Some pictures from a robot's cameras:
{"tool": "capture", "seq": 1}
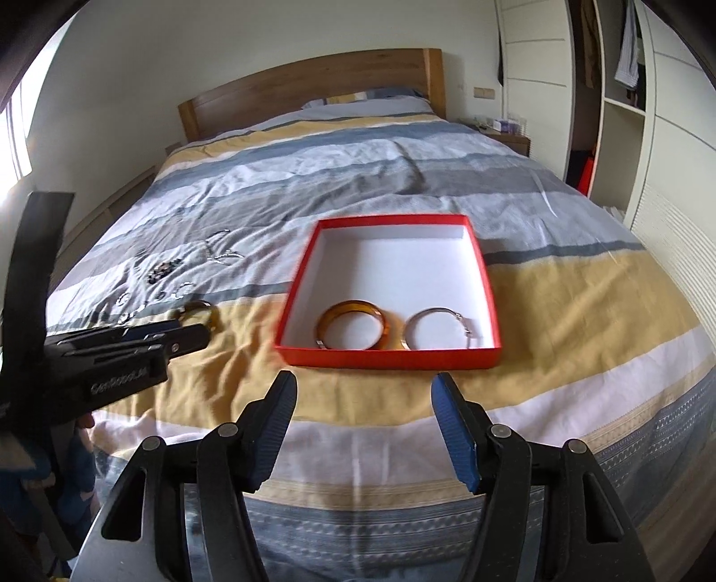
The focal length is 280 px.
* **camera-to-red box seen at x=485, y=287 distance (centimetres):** 26.3
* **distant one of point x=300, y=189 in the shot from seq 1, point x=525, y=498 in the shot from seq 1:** point x=300, y=189 in the shot from seq 1
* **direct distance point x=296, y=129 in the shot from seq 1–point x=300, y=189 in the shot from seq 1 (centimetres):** 91.2
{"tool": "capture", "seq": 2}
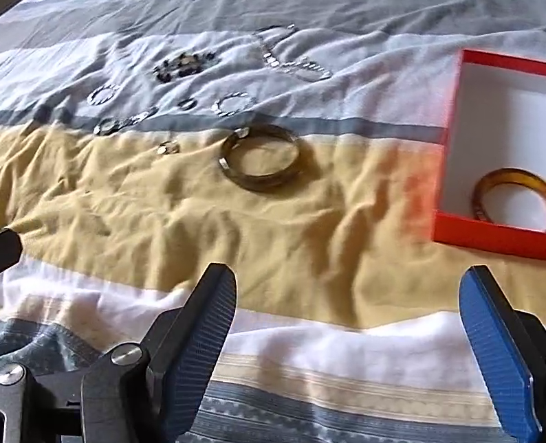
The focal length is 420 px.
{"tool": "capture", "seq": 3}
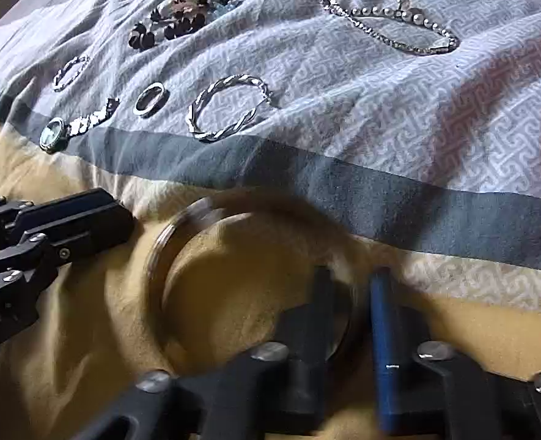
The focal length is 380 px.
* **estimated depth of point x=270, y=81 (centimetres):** 16.4
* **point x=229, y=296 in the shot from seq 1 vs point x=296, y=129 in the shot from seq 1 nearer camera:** point x=229, y=296 in the shot from seq 1
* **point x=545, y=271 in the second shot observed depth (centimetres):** 25.2
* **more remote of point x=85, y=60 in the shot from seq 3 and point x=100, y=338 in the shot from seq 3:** point x=85, y=60 in the shot from seq 3
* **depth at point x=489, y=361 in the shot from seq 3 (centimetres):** 8.5
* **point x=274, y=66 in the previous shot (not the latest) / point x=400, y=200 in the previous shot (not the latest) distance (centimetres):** 23.5
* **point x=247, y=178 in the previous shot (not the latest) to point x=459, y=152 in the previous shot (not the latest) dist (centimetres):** 18.3
